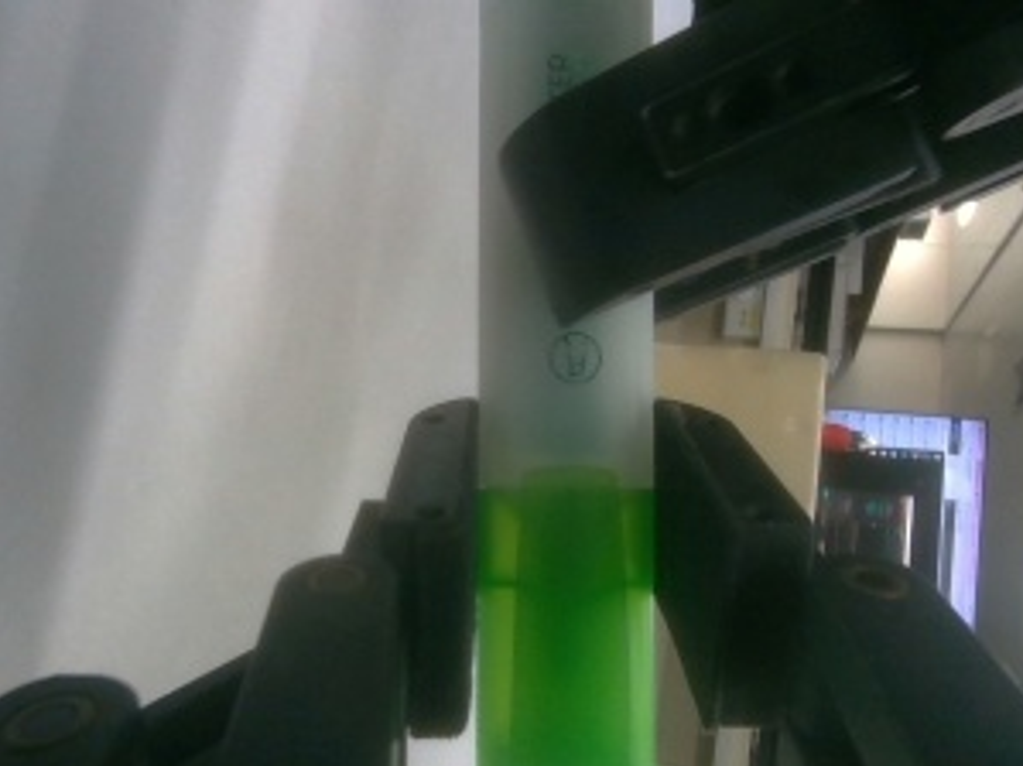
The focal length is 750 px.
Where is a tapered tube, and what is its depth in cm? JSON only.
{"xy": [566, 391], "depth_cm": 8.2}
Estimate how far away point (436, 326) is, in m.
0.23
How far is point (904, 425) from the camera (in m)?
3.32
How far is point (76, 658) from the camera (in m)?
0.12
